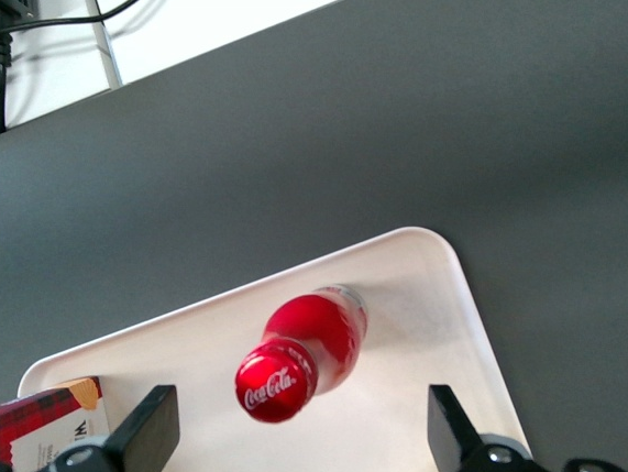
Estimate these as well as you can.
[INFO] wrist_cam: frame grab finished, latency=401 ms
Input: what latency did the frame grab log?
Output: 401 ms
Input: From this vantage point, how far off is the spot at <418, 347>, in inches?
Output: 12.4
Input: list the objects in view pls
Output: Bottle, tray, partial box, black cable, gripper fingers
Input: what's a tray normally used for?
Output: Holding or carrying items
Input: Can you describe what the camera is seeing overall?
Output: A pale tray sits on a dark grey surface, with a red-capped Coca-Cola bottle on it and part of a red and white box at the lower left. Two dark gripper fingers show at the bottom edge. There's a bright white area with a black cable in the top left corner.
Input: Out of the bottle at <304, 355> and the tray at <441, 314>, which is closer in?
Output: bottle
